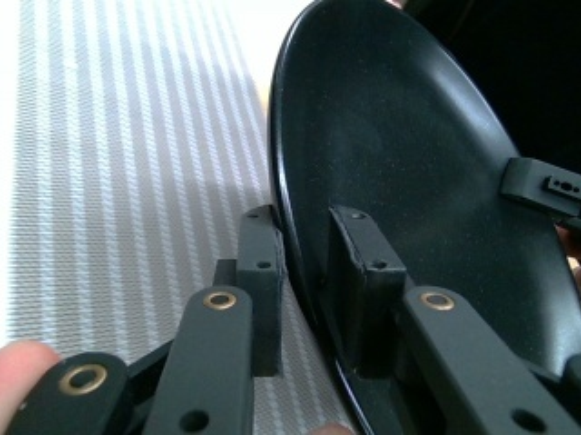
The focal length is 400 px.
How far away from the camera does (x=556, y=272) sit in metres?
0.221

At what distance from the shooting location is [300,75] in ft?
0.522

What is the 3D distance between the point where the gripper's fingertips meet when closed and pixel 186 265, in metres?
0.090

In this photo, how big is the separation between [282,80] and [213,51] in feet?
0.563

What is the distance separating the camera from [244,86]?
0.281m

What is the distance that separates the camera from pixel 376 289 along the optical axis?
3.03 inches

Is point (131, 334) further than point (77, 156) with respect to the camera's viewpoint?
No

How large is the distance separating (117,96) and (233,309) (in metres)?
0.180

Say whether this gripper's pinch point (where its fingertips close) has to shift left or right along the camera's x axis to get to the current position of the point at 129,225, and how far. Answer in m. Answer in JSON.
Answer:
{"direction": "left", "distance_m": 0.077}

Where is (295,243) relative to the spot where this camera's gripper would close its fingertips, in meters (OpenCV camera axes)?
(-0.002, -0.001, -0.019)

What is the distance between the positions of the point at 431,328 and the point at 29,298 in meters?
0.140

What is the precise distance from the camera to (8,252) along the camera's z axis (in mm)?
141

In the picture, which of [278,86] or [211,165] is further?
[211,165]

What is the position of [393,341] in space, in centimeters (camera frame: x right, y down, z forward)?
(2.0, 2.5, 8.0)

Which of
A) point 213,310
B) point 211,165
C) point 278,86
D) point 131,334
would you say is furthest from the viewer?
point 211,165

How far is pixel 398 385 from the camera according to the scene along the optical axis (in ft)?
0.249

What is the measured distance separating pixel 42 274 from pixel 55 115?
0.079m

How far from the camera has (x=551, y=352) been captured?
195mm

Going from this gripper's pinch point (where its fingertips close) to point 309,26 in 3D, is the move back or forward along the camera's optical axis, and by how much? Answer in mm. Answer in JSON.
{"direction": "forward", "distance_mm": 50}

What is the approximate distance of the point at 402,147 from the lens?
0.670 ft

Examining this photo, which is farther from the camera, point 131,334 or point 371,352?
point 131,334

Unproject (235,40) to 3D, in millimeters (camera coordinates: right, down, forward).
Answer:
(-43, -136, 301)

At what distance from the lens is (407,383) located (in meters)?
0.075

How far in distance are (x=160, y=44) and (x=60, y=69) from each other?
0.074 meters

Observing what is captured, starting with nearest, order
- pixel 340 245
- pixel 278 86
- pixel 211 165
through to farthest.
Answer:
1. pixel 340 245
2. pixel 278 86
3. pixel 211 165

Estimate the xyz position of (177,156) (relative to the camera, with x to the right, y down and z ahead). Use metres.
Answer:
(-0.062, -0.033, 0.212)
